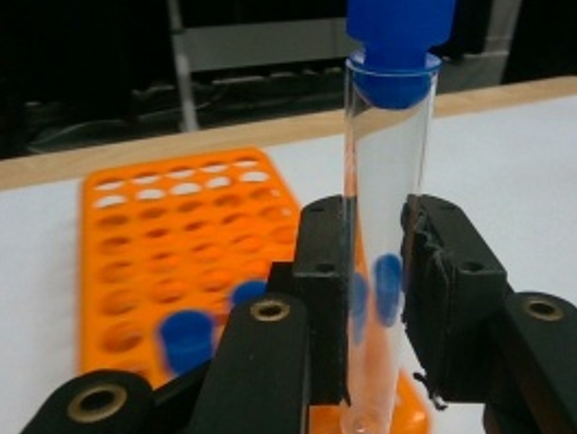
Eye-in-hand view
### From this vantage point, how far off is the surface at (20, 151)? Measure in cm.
164.8 cm

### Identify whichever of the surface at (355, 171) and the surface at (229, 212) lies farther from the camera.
the surface at (229, 212)

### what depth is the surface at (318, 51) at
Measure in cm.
188.4 cm

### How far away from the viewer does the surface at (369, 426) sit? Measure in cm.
10.4 cm

